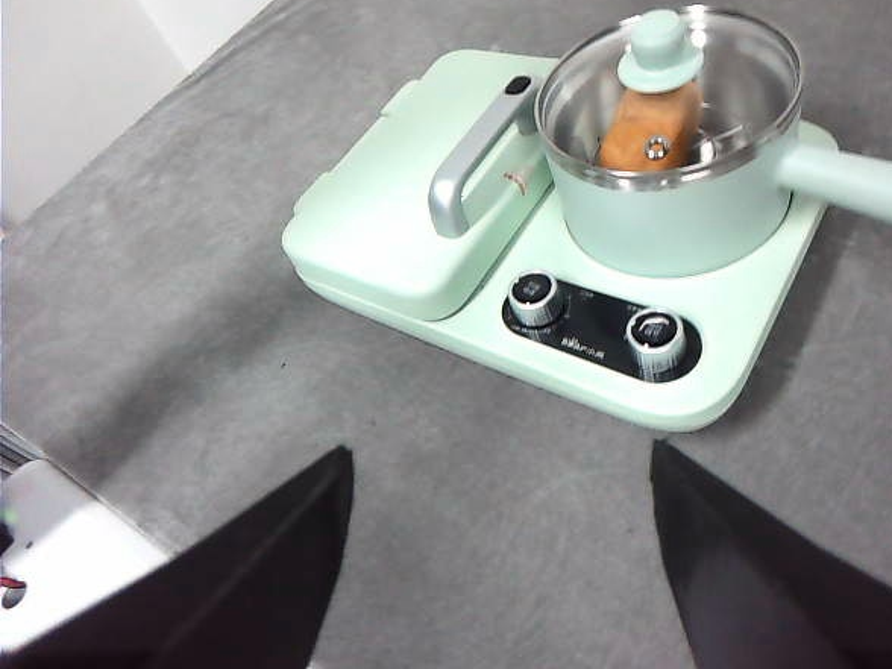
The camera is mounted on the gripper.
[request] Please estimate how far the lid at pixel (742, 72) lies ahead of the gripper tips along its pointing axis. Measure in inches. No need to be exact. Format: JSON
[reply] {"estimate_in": 14}
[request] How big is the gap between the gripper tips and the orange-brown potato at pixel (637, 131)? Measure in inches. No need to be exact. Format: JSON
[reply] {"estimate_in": 13}
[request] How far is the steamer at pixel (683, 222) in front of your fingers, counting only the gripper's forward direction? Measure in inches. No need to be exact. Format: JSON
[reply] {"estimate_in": 11}
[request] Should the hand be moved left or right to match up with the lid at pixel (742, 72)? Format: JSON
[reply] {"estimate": "right"}
